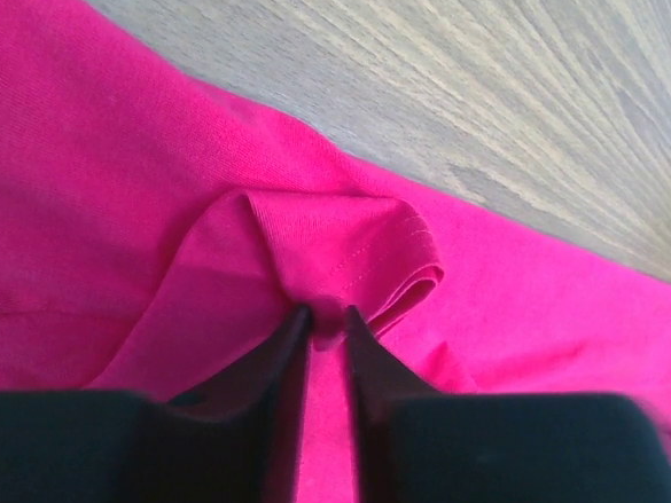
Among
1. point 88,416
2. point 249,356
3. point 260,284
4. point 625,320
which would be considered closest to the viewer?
point 88,416

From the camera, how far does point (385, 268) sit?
154 mm

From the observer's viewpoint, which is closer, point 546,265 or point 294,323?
point 294,323

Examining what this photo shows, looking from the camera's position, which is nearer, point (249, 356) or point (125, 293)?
point (249, 356)

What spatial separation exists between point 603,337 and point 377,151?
9.39 inches

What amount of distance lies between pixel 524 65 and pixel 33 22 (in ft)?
0.617

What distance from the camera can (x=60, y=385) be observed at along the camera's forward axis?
0.377 feet

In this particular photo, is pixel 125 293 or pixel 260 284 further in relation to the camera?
pixel 260 284

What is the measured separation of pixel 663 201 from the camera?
0.326m

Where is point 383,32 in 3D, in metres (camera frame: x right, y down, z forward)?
(0.017, -0.077, 0.157)

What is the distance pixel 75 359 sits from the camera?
11.6 centimetres

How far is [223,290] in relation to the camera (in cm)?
13.4

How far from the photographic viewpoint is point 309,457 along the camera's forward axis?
173 mm

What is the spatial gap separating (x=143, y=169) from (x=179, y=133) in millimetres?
13

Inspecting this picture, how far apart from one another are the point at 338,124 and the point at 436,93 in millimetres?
48

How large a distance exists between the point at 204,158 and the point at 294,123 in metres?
0.031

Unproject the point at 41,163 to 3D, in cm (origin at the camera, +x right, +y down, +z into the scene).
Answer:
(-6.7, -2.0, 10.3)

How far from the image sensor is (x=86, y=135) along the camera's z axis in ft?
0.351

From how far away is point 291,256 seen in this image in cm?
14.1

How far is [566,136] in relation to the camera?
23.5 cm

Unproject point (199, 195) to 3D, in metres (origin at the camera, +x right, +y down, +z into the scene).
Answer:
(-0.038, -0.015, 0.125)

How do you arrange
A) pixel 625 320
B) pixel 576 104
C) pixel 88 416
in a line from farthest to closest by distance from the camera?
pixel 625 320
pixel 576 104
pixel 88 416

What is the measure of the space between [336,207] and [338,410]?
8.3cm
